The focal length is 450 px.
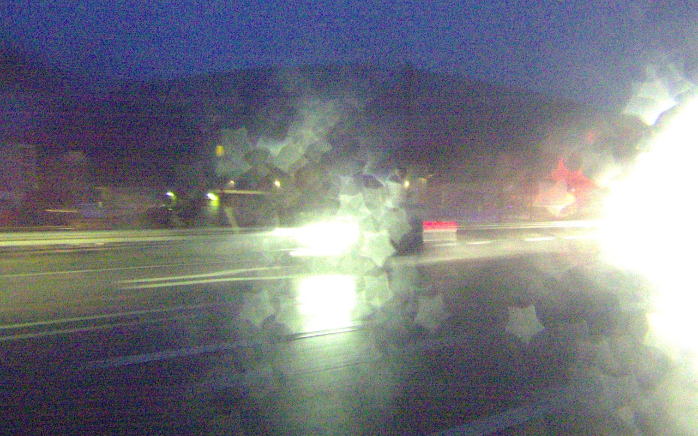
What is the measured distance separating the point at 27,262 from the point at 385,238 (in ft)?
27.2

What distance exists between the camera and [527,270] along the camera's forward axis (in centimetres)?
1003

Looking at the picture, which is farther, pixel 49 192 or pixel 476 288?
pixel 49 192

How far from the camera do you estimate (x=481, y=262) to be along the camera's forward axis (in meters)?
11.3

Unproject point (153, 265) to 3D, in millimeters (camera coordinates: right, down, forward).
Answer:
(-5104, 1180, 11826)

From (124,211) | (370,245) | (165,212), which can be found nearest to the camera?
(370,245)

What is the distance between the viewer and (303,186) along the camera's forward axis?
176 ft

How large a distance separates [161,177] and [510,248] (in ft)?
133

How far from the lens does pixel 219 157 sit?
54057mm

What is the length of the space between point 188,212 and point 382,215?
103 feet

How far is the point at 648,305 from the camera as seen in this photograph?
23.4 ft

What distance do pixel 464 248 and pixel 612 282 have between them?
4.69 m

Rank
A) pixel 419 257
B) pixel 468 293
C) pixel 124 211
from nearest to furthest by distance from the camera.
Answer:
pixel 468 293 < pixel 419 257 < pixel 124 211

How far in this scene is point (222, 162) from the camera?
177 ft

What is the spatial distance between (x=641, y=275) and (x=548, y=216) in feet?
46.5

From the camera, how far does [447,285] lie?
26.9ft

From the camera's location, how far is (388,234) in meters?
11.5

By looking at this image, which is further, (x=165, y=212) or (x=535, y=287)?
(x=165, y=212)

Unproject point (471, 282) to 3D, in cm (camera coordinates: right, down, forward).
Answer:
(231, 116, 870)

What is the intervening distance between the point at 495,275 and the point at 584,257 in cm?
483

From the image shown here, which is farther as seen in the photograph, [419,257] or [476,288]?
[419,257]

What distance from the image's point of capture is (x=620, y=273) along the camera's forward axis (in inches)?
385

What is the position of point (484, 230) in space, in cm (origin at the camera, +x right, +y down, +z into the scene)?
(607, 52, 2058)
